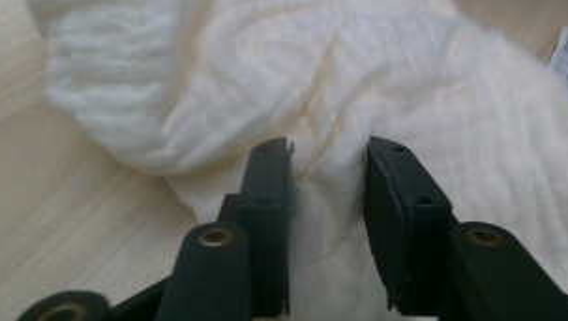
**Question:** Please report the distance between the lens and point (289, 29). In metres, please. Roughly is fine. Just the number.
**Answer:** 0.12

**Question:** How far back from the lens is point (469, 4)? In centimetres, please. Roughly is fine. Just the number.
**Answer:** 19

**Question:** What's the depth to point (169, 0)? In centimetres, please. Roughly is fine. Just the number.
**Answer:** 11

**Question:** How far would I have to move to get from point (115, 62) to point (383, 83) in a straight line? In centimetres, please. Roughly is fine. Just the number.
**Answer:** 7

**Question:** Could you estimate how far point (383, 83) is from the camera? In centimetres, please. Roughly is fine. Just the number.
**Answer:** 11

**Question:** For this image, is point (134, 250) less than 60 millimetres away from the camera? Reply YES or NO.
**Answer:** NO

